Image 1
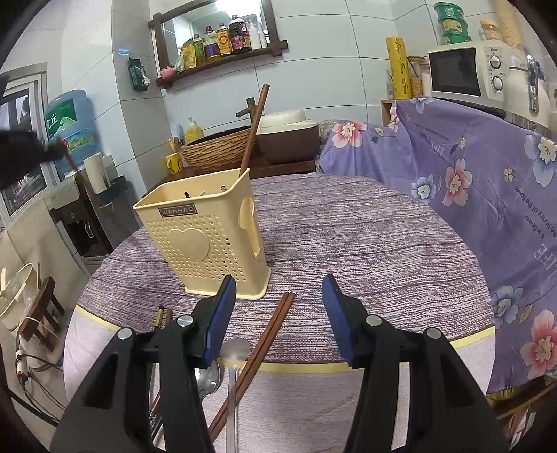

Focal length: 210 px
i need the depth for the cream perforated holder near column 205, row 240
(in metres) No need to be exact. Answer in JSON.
{"answer_m": 0.22}

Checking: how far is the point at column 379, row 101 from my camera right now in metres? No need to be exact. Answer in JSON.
{"answer_m": 1.00}

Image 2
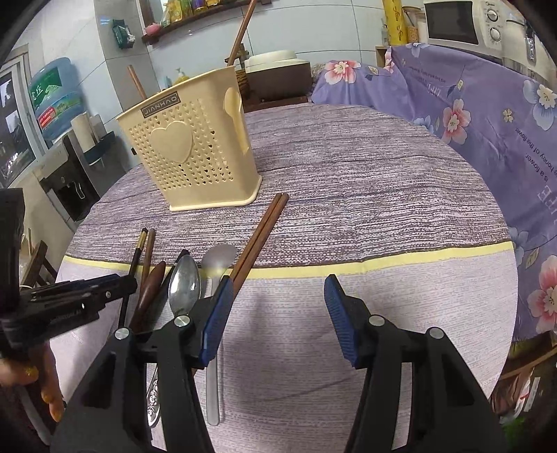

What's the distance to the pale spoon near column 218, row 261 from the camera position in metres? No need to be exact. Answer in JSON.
{"answer_m": 0.19}

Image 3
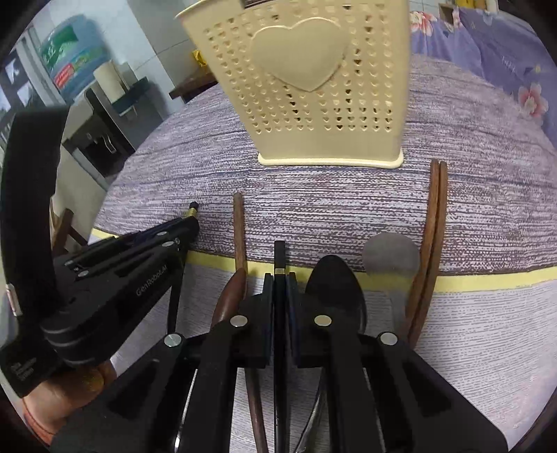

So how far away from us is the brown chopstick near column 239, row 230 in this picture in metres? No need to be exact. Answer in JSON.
{"answer_m": 0.16}

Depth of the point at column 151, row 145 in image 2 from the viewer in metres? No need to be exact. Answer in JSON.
{"answer_m": 0.20}

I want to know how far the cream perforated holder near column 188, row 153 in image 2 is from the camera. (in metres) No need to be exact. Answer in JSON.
{"answer_m": 0.21}

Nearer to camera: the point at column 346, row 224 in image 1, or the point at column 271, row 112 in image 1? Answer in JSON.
{"answer": "point at column 346, row 224 in image 1"}

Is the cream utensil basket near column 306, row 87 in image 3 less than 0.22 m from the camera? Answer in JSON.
{"answer": true}

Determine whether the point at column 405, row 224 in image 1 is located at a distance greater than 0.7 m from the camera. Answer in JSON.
{"answer": false}

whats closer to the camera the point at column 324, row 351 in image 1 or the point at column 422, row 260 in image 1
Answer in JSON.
{"answer": "point at column 324, row 351 in image 1"}

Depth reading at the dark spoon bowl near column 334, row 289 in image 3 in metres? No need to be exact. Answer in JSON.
{"answer_m": 0.10}

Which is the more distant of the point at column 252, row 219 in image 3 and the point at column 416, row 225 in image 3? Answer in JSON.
{"answer": "point at column 252, row 219 in image 3"}

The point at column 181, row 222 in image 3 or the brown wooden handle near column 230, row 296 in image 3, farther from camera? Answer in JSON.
{"answer": "point at column 181, row 222 in image 3"}

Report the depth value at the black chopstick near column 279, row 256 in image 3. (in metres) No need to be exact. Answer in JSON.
{"answer_m": 0.14}

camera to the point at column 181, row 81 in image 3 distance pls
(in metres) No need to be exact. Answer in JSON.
{"answer_m": 0.71}

